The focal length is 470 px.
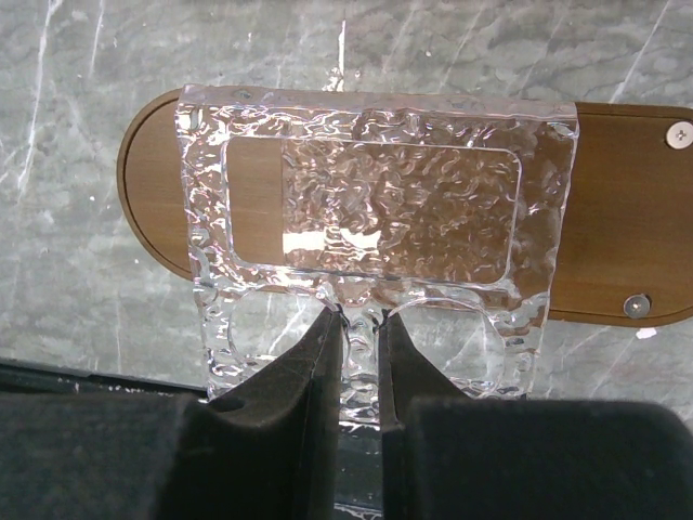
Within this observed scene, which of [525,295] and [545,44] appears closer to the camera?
[525,295]

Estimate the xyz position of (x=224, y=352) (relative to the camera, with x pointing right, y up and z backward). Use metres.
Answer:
(-0.037, -0.028, -0.145)

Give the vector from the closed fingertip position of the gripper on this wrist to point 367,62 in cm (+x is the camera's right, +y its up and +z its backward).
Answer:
(0.5, 11.7, -8.4)

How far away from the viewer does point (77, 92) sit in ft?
0.895

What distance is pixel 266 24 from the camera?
0.785 feet

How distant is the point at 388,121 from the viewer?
0.369 feet

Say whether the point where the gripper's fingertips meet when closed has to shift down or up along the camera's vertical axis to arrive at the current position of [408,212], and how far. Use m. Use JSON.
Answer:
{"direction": "up", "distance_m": 0.030}

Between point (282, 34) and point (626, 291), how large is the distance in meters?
0.211

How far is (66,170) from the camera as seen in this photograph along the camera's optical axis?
288mm

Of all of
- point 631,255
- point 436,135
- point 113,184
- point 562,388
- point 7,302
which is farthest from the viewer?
point 7,302

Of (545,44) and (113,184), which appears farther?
(113,184)

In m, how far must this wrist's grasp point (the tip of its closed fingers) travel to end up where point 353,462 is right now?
0.188

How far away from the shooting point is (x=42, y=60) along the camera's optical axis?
0.891 feet

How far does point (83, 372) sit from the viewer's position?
331 millimetres

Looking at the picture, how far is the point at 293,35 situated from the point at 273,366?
0.196m

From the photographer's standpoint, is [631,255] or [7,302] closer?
[631,255]

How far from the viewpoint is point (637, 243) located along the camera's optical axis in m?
0.204

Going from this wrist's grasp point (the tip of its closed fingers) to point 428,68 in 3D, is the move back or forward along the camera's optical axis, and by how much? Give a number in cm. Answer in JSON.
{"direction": "forward", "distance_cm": 7.9}

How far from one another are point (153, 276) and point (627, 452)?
299 millimetres

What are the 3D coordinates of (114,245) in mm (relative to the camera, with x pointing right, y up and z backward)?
(-141, 9, -296)

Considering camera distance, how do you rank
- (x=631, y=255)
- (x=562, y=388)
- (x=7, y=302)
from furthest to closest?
(x=7, y=302), (x=562, y=388), (x=631, y=255)

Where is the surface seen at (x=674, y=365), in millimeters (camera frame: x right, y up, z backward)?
(178, -57, -242)

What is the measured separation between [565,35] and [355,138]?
0.157 metres

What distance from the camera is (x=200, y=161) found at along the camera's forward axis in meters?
0.125

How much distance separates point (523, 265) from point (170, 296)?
9.32 inches

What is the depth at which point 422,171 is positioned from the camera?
11.5cm
